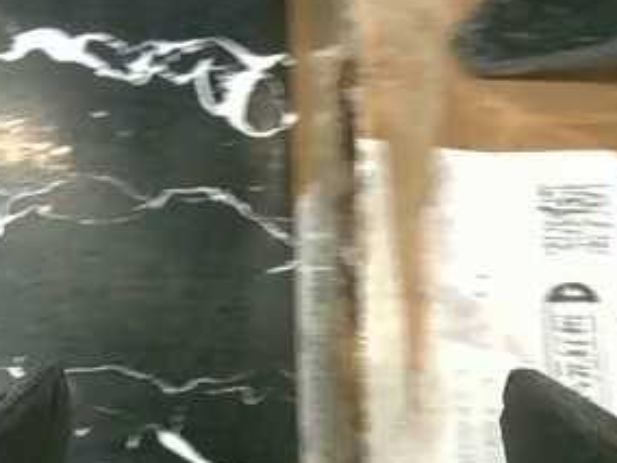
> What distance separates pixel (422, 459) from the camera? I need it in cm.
About 17.4 centimetres
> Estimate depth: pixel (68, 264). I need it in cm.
About 23.7 centimetres
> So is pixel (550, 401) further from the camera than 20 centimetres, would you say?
No
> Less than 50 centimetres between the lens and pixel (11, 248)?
Yes
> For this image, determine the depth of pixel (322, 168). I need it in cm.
About 21.0 centimetres
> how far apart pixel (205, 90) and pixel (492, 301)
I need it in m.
About 0.113 metres
